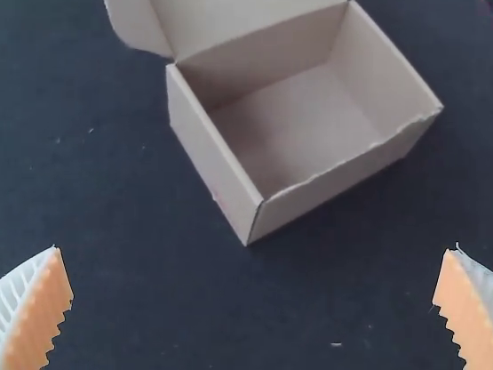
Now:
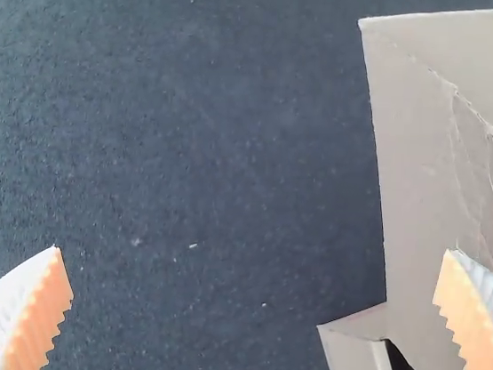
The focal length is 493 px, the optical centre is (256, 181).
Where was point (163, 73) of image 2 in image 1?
[51, 56]
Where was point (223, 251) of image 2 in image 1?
[109, 126]
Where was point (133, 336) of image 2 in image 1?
[69, 194]
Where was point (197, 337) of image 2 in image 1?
[108, 179]
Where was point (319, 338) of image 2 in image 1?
[186, 155]
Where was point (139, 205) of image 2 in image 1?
[54, 122]
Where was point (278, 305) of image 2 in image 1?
[152, 144]
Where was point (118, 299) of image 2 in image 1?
[55, 176]
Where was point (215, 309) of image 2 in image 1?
[114, 160]
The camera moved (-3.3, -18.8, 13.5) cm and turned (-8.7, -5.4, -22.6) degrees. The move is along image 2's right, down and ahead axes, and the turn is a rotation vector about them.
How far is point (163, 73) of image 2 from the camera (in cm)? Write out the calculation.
In image 1: (51, 56)
Lens distortion: too large to triangulate
Estimated depth ≈ 29.4 cm
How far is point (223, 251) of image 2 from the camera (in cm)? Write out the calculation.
In image 1: (109, 126)
Lens distortion: too large to triangulate
Estimated depth ≈ 27.5 cm
